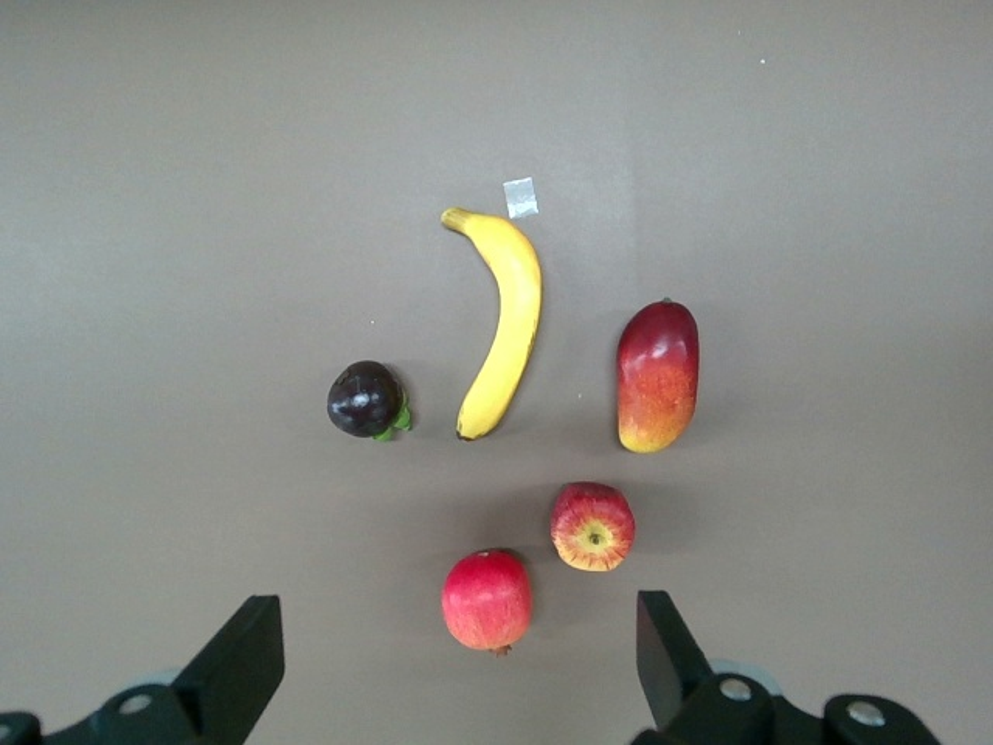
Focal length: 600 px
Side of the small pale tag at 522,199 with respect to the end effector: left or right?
Pretty sure it's right.

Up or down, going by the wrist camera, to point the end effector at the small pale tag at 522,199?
Needs to go up.

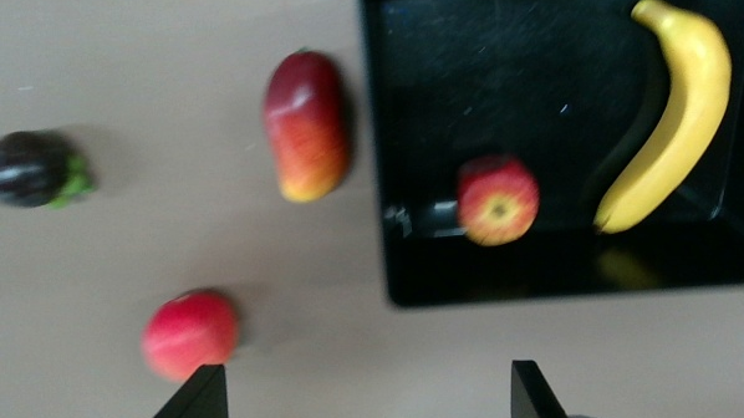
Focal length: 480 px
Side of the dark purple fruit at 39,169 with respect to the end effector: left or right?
Pretty sure it's left.

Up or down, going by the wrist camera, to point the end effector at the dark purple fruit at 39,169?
Needs to go up.

